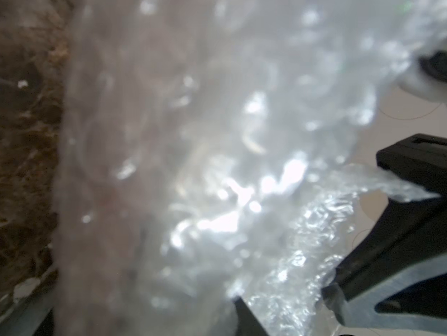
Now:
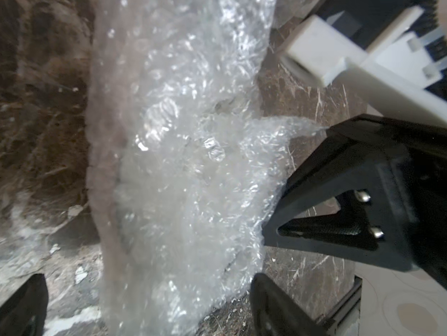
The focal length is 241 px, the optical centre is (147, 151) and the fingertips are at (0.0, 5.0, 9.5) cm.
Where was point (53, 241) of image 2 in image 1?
out of view
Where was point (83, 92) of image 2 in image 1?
[38, 89]
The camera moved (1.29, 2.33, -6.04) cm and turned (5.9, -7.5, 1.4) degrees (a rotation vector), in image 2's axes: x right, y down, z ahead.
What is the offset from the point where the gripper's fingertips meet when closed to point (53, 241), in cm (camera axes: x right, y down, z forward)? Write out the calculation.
In image 1: out of view, so can't triangulate
Depth ≈ 14.3 cm
Right of the camera ≈ -5.6 cm
Down from the camera ≈ 5.0 cm
Offset = (right, down, depth) - fingertips = (-5.6, 5.0, 14.3) - (0.0, 5.0, 9.5) = (-5.6, 0.0, 4.8) cm
Between the fingers? no
